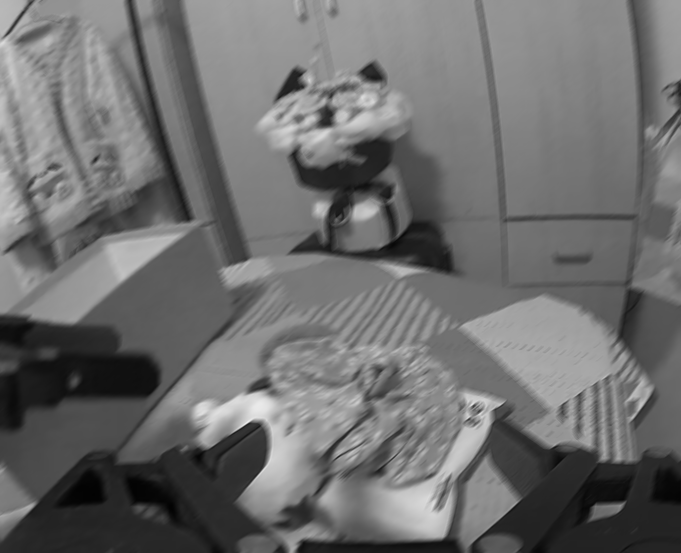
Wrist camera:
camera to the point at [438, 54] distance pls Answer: 78.6 cm
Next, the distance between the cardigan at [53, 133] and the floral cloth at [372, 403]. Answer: 114.3 cm
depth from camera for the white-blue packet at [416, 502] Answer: 17.9 cm
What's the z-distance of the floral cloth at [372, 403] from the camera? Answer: 19.4 cm
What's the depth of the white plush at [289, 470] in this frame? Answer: 18.3 cm
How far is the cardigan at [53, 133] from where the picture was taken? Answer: 86.4 cm
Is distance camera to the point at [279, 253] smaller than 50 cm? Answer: No
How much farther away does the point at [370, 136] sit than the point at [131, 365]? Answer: 53.6 cm
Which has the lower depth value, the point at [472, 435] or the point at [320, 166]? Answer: The point at [472, 435]
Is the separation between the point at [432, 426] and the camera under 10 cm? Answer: No
